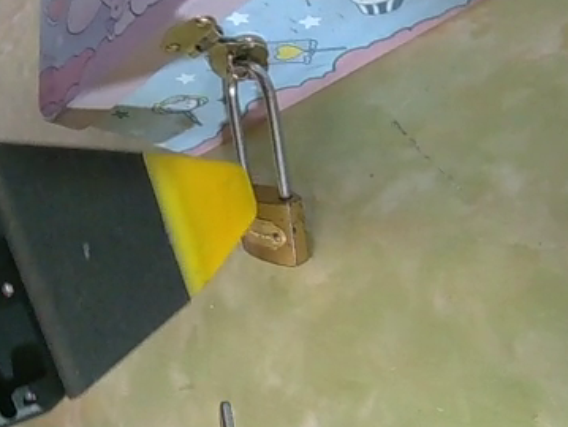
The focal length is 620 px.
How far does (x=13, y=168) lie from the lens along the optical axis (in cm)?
12.5

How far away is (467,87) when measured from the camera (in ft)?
0.661

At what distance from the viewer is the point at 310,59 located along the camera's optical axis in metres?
0.224

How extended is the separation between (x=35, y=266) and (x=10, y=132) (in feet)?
1.279

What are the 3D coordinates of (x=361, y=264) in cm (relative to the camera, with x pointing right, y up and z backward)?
(2.7, -1.8, -21.7)

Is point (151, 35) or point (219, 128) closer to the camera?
point (151, 35)

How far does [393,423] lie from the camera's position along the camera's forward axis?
19.6 centimetres

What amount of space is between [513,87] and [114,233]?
126 millimetres

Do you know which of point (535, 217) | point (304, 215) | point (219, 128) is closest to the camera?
point (535, 217)

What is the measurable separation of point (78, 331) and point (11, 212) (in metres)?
0.029

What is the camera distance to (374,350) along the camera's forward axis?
0.679 feet

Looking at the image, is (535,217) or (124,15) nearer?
(535,217)

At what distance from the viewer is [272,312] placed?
0.243 meters

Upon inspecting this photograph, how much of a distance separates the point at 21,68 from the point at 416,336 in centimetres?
40.2

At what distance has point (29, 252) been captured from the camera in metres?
0.127

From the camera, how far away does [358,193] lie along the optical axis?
0.735 ft

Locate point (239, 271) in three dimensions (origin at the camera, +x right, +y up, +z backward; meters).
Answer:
(-0.019, -0.025, -0.261)

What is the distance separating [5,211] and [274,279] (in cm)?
13.4

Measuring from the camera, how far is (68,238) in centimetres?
13.0

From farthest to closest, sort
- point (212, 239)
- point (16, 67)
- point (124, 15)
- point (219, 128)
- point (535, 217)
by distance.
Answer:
point (16, 67) → point (219, 128) → point (124, 15) → point (535, 217) → point (212, 239)

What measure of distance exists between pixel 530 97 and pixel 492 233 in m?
0.041

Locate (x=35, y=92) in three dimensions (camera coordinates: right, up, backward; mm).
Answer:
(-183, 89, -448)

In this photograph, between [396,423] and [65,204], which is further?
[396,423]
